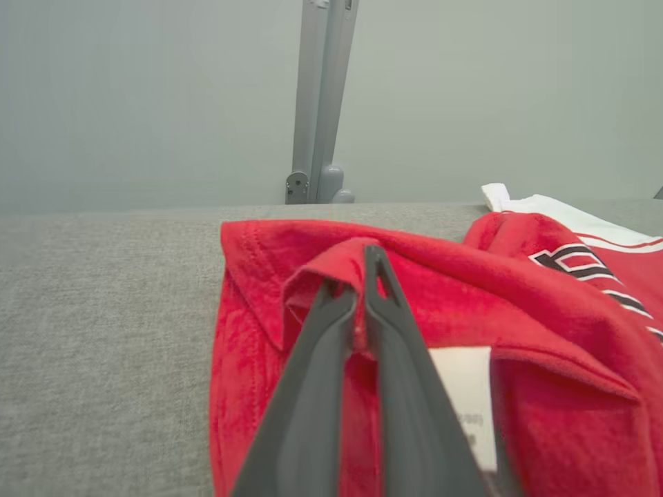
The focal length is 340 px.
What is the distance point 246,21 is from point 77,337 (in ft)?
1.289

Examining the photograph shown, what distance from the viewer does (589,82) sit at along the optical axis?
551 millimetres

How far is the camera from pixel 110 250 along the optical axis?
0.153 metres

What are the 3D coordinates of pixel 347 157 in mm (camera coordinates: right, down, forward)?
(26, -152, 556)

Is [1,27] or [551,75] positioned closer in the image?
[1,27]

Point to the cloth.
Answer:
(351, 259)

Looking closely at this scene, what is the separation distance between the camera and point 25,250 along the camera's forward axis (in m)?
0.146

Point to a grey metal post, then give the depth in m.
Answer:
(316, 103), 0.481 m

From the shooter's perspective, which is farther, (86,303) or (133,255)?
(133,255)

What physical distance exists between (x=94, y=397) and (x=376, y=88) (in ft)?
1.621

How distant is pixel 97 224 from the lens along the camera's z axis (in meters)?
0.165

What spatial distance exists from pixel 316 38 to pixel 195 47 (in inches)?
5.78

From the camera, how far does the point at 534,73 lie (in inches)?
20.68

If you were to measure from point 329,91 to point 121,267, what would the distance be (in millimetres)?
411

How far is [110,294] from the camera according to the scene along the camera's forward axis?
136 millimetres

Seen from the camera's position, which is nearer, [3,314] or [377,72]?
[3,314]

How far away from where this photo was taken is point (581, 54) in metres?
0.515

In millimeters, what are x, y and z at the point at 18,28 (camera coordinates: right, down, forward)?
(-309, -217, 320)

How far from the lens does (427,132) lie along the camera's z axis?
0.558 meters
